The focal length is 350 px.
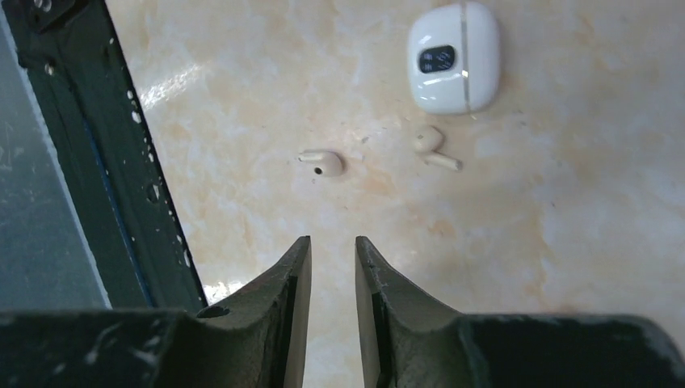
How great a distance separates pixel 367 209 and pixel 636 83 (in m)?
0.152

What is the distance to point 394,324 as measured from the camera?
63 millimetres

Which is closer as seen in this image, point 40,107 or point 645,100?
point 645,100

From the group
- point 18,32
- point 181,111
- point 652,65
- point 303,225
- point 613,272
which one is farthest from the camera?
point 18,32

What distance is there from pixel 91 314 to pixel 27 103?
16.52 inches

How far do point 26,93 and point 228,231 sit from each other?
25.2 centimetres

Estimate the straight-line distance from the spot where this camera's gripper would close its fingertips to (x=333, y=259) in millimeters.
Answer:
99

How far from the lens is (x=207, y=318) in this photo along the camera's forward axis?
66mm

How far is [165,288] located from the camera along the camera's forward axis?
0.313 m

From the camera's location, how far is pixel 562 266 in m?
0.191

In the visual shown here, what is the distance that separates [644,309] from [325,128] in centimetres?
20.4

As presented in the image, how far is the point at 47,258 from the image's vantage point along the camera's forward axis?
0.368 m

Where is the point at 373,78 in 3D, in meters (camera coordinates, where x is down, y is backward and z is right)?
(-0.071, -0.210, 0.019)

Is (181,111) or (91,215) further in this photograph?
(91,215)

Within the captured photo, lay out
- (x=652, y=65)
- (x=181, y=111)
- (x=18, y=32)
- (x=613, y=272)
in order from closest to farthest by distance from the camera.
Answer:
(x=652, y=65) < (x=613, y=272) < (x=181, y=111) < (x=18, y=32)

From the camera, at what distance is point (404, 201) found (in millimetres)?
218

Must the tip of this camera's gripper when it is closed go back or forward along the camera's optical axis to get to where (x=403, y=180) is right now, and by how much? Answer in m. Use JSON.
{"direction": "forward", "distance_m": 0.067}

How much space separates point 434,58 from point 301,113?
0.311ft

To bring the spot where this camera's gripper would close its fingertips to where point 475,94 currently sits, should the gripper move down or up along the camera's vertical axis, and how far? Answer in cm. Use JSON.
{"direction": "up", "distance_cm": 7.1}

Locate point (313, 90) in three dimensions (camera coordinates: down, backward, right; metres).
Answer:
(-0.069, -0.227, -0.019)

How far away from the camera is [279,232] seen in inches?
10.15

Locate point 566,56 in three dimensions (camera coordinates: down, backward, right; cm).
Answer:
(-7.0, -17.2, 11.2)

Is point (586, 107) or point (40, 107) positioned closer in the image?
point (586, 107)

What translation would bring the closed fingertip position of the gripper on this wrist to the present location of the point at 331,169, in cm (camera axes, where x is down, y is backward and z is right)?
(-3.8, -7.6, -0.3)

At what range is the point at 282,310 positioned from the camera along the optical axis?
0.079m

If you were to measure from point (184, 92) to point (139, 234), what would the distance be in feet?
0.455

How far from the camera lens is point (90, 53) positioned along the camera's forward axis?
292 mm
